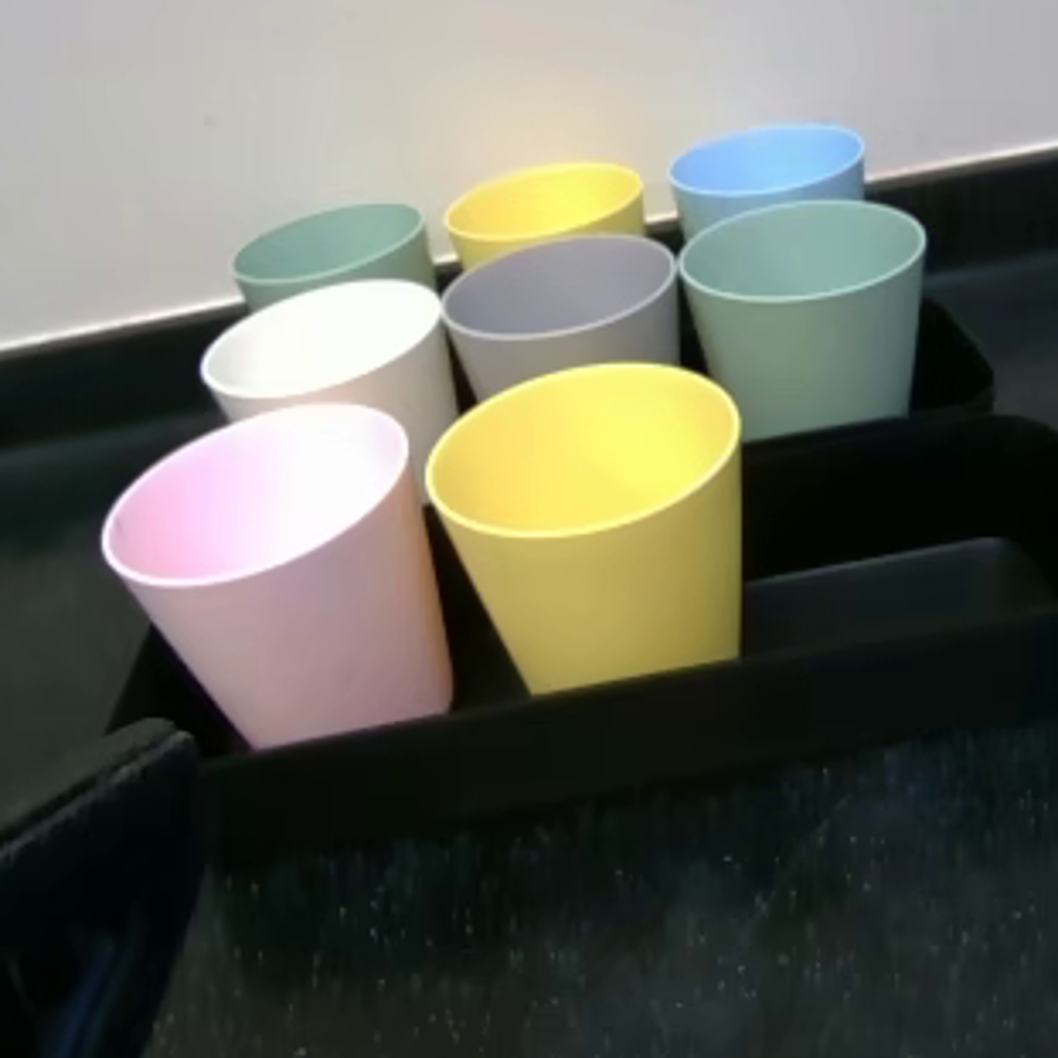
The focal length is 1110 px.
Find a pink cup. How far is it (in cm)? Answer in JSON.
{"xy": [311, 627], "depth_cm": 25.3}
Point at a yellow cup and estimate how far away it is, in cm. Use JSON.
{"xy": [583, 467], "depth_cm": 29.3}
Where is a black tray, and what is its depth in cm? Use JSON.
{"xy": [940, 535], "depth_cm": 33.2}
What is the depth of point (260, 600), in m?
0.246
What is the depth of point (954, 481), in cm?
32.2
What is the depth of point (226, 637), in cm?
25.1
